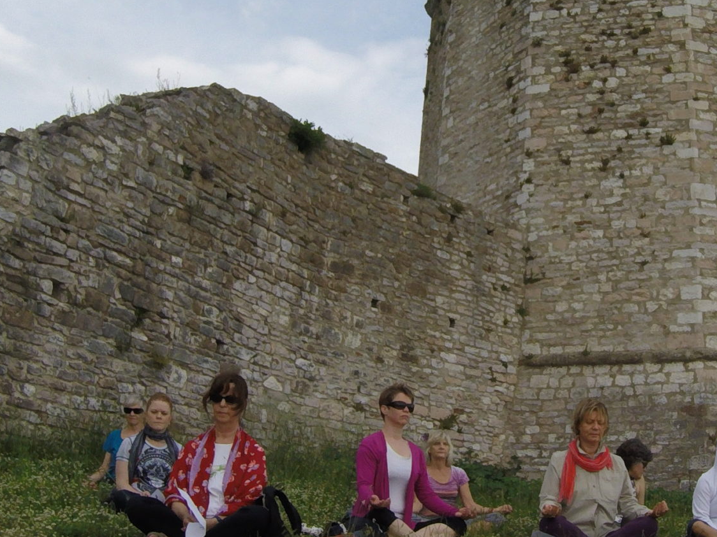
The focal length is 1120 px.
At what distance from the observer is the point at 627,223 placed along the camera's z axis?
43.7 ft

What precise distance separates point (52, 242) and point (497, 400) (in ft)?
20.0

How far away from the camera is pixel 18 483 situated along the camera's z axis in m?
7.42

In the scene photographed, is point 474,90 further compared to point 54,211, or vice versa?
point 474,90

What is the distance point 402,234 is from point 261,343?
254 cm

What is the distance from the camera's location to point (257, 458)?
20.6 ft

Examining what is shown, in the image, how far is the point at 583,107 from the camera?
13.9m

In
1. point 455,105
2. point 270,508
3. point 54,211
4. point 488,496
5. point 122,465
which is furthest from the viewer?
point 455,105

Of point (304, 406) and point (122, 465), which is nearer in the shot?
point (122, 465)

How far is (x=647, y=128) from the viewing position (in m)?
13.5

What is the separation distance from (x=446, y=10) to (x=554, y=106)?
363 centimetres

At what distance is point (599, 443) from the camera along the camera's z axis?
7462 millimetres

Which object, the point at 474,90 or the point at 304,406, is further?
the point at 474,90

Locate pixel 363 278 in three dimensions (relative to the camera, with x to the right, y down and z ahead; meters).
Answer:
(0.06, 0.10, 12.45)

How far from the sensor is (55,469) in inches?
323

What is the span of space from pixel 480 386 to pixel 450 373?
0.48 metres

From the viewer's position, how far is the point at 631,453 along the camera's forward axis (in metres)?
8.39

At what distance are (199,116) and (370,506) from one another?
17.7 ft

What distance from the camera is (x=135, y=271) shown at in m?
10.1

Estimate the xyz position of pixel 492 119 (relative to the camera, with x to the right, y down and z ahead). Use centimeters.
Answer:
(180, -201, 1483)

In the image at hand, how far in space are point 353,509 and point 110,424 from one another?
3.45m

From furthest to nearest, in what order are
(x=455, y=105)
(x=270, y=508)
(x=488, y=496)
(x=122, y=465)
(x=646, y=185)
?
(x=455, y=105) > (x=646, y=185) > (x=488, y=496) > (x=122, y=465) > (x=270, y=508)

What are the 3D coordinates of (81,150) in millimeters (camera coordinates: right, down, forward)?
(-2340, -1018, 9733)
